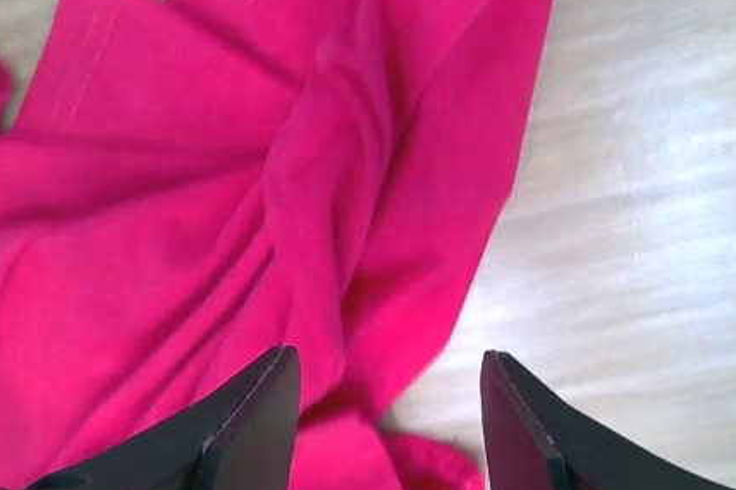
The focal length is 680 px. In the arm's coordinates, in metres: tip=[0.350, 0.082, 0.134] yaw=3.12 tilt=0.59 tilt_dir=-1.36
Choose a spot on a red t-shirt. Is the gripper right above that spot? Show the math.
Red t-shirt: pixel (190, 248)
Spot straight below the gripper: (435, 246)
Gap right in the image ≈ -0.097 m
Gap up in the image ≈ -0.006 m
Image right, in the arm's axes = (cos(yaw), sin(yaw)) = (cos(3.12), sin(3.12)) = (-1.000, 0.022)
Image up, in the arm's axes = (-sin(yaw), cos(yaw)) = (-0.022, -1.000)
Move = gap right · image right + gap up · image up = -0.097 · (-1.000, 0.022) + (-0.006) · (-0.022, -1.000) = (0.097, 0.004) m
Target = tip + move = (0.350, 0.082) + (0.097, 0.004) = (0.447, 0.086) m
Distance to move = √(0.097² + 0.004²) = 0.097 m
Lined up (within 0.02 m)? 0.097 ≥ 0.02, so no
